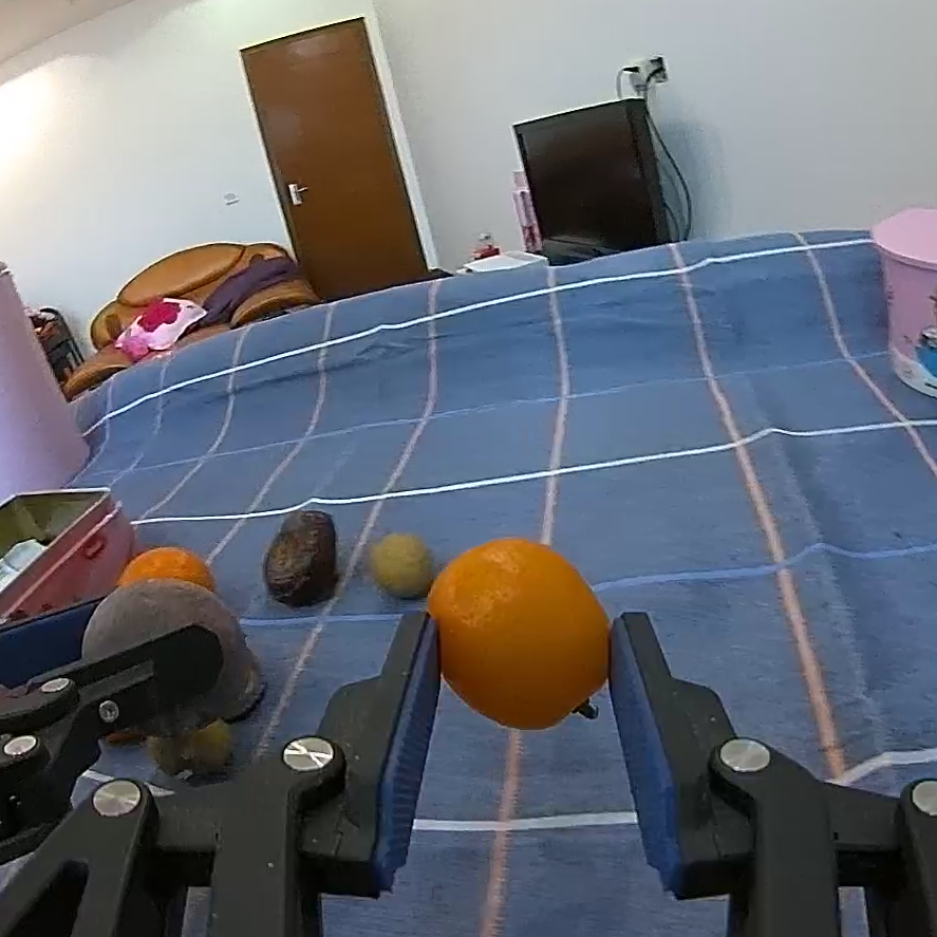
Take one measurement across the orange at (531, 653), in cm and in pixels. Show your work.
Actual size ≈ 3.7 cm
Edges: (463, 554), (572, 713)
Size in pixels = √((572 − 463)² + (713 − 554)²) = 193 px
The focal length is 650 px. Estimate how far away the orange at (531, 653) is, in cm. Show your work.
Distance from the camera = focal length × actual size ÷ size in pixels = 650 × 3.7 ÷ 193 = 12.5 cm
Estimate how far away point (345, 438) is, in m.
0.409
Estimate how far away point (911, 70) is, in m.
0.818
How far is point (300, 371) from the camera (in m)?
0.471
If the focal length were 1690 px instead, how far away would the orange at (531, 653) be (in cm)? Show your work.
Distance from the camera = focal length × actual size ÷ size in pixels = 1690 × 3.7 ÷ 193 = 32.4 cm
